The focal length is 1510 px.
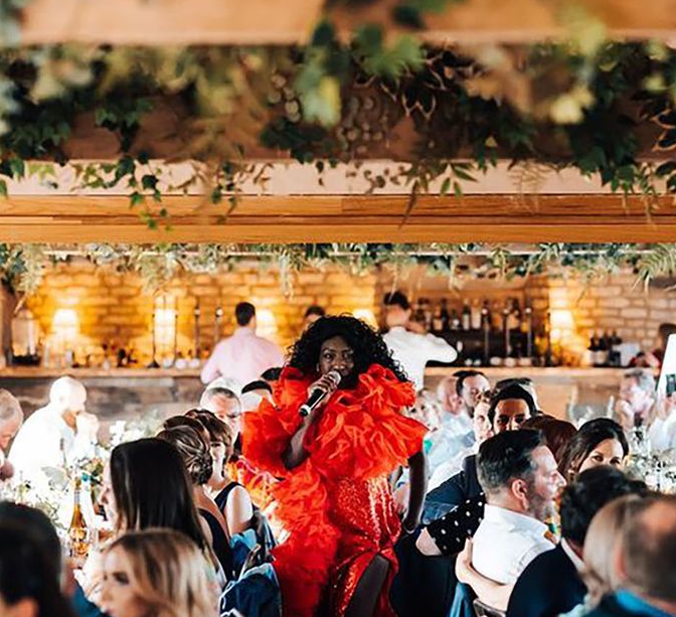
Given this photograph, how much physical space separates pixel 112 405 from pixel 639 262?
245 inches

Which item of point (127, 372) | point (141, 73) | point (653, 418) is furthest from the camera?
point (127, 372)

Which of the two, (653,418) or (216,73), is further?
(653,418)

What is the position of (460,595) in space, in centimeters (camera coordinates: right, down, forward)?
(40, 93, 493)

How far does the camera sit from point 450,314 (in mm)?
15080

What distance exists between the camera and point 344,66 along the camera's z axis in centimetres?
301

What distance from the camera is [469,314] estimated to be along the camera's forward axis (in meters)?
15.0

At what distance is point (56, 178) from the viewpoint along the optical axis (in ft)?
19.3

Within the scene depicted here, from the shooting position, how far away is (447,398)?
29.3ft

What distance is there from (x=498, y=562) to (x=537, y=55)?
1.78 meters

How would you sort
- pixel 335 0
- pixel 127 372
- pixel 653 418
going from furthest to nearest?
pixel 127 372
pixel 653 418
pixel 335 0

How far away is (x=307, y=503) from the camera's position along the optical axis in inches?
233

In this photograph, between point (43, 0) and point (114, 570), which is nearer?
point (43, 0)

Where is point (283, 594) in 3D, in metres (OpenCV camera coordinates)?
(-0.21, 1.09, 5.79)

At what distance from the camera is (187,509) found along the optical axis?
4258mm

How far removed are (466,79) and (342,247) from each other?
207 inches

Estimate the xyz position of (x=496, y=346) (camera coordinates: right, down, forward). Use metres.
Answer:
(1.57, 0.38, 15.00)

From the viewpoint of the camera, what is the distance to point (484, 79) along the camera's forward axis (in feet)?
11.7

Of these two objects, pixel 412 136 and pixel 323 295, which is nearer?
pixel 412 136

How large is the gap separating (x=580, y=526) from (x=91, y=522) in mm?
2821

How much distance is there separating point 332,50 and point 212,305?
12.4 meters

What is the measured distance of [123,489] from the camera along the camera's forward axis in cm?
426

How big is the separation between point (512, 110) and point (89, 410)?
10.4m
